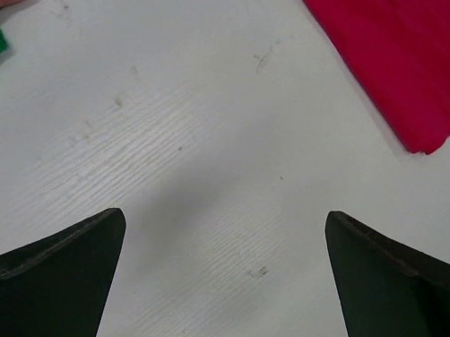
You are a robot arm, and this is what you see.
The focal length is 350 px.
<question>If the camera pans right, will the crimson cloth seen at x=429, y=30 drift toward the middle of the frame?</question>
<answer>Yes.</answer>
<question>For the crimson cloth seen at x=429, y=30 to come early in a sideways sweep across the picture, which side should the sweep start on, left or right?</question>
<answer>Right.</answer>
